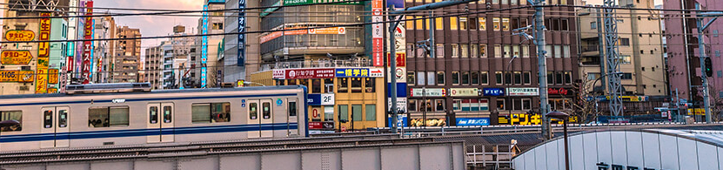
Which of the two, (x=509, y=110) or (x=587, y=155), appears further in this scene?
(x=509, y=110)

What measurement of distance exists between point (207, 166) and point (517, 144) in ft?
48.2

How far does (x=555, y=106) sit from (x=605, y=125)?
32.2 m

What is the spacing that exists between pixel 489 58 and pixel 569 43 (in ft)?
34.3

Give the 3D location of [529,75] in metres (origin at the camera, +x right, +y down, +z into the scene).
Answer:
(19.72, -1.12, 64.79)

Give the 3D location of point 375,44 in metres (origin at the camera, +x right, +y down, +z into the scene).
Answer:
(1.50, -4.30, 58.56)

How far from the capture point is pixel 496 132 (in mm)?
32993

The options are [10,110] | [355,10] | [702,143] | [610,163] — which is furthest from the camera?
[355,10]

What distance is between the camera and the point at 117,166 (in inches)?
685

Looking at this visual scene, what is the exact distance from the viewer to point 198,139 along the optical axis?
2322 cm

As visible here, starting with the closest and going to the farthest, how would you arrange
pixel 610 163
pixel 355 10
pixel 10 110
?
1. pixel 610 163
2. pixel 10 110
3. pixel 355 10

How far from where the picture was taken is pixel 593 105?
62.9 m

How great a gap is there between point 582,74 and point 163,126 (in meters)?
63.5

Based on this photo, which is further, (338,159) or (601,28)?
(601,28)

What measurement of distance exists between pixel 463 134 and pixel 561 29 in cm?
4014

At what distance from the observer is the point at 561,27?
6681 cm

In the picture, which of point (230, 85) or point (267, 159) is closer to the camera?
point (267, 159)

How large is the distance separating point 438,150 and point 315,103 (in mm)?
38630

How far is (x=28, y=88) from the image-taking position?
221 feet

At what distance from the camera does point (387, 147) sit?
1909 cm

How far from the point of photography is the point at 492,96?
64.0 meters

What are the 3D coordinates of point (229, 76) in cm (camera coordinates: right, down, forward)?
(-1867, -123, 7913)

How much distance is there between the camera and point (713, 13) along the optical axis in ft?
86.9
